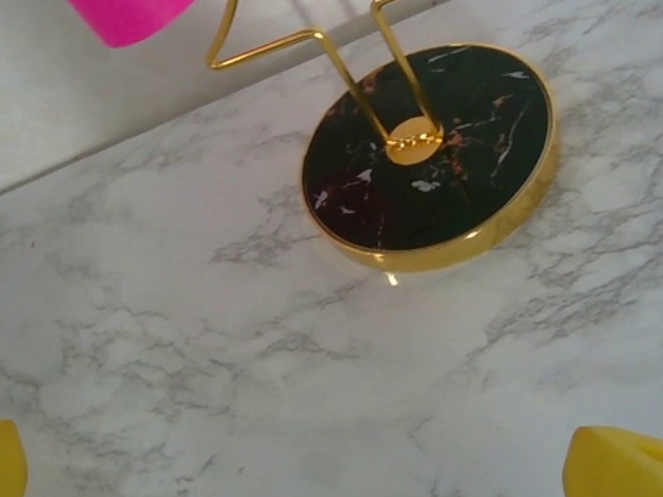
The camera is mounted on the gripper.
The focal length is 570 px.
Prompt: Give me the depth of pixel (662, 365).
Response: 246 mm, roughly.

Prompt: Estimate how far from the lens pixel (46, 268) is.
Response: Roughly 485 mm from the viewpoint.

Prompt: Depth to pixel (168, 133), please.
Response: The depth is 499 mm.

